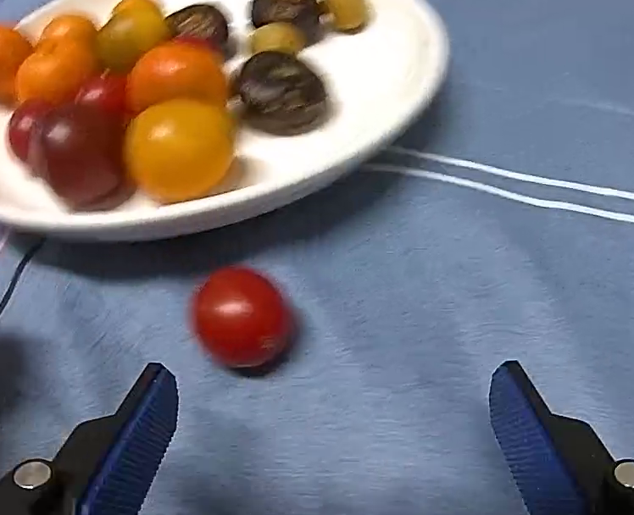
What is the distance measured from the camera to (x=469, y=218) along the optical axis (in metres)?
0.190

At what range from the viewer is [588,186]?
7.67 inches

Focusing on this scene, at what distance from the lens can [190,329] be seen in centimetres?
16.5

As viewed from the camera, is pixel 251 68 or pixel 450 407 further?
pixel 251 68

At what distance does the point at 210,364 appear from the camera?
0.156 m

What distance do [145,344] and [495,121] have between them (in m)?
0.179

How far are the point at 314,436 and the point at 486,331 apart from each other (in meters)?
0.063

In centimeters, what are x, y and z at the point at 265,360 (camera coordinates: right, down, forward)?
(-1.5, 2.9, 14.6)

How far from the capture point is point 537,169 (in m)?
0.204

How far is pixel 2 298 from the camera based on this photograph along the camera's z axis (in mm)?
176

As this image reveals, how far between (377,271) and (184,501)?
0.319 ft

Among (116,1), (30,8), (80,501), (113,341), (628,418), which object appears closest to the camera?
(80,501)

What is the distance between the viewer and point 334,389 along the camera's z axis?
15.0 cm

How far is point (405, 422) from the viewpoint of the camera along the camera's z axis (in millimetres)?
141

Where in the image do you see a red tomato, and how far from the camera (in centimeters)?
(241, 318), 14.1 centimeters

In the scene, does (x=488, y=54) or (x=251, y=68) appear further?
(x=488, y=54)

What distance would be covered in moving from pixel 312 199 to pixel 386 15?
0.128 m

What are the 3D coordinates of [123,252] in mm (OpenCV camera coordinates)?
(-72, -1, 186)
